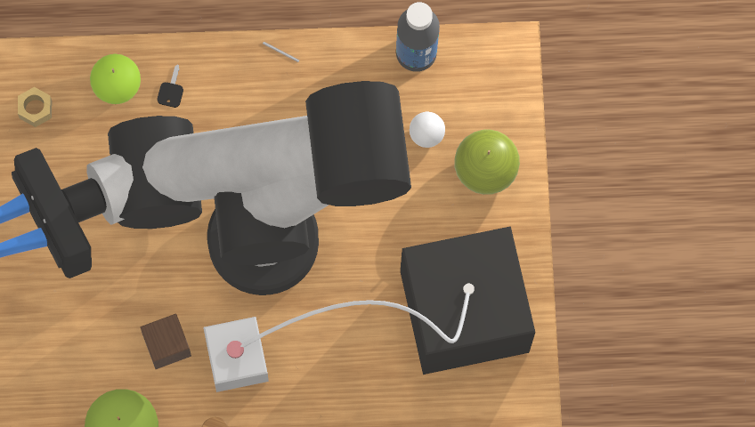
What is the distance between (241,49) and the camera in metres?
3.35

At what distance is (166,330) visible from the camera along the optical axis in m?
3.21

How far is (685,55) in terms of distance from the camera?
405.0cm

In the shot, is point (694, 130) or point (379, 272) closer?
point (379, 272)

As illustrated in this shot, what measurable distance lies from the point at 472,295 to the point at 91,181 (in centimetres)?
46.1

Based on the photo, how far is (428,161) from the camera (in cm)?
331.4

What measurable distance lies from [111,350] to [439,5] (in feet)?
3.35

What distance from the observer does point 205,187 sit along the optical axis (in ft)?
10.22

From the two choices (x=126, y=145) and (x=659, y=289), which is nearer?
(x=126, y=145)

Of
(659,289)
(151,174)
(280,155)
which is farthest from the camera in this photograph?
(659,289)

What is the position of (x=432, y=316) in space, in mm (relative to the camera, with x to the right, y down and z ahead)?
(62, 117, 3148)

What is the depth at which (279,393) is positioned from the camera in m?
3.24

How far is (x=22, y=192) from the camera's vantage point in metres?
3.21

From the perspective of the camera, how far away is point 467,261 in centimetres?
316.5

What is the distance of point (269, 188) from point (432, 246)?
23.6cm

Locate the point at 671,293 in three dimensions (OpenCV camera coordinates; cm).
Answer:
(42.0, 11.4, 395.6)

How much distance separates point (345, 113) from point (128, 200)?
1.315ft
